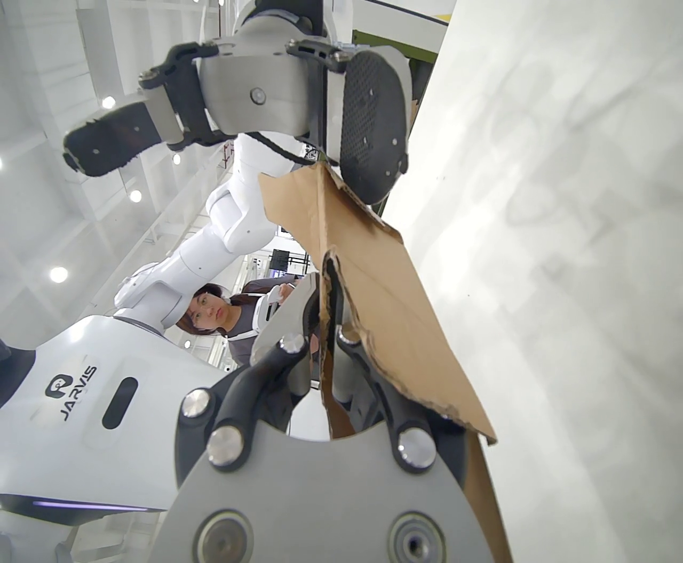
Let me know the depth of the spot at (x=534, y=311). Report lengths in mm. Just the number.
224
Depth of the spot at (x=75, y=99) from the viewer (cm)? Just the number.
340.8
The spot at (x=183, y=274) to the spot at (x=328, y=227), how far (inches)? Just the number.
19.8
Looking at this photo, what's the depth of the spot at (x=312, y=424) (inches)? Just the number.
17.5
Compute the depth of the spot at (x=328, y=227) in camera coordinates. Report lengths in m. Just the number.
0.107
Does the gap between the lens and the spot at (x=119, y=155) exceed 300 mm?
No.
